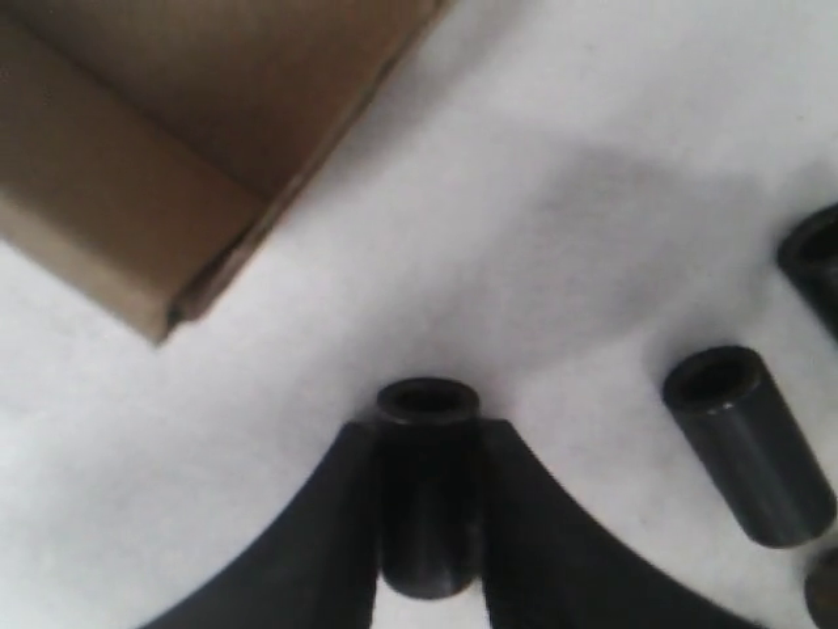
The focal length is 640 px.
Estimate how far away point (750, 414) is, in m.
0.111
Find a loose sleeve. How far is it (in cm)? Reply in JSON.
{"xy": [748, 446], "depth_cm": 11.1}
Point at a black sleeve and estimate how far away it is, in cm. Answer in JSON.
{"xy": [430, 488], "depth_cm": 10.4}
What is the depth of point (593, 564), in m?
0.072
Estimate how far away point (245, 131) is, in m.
0.106
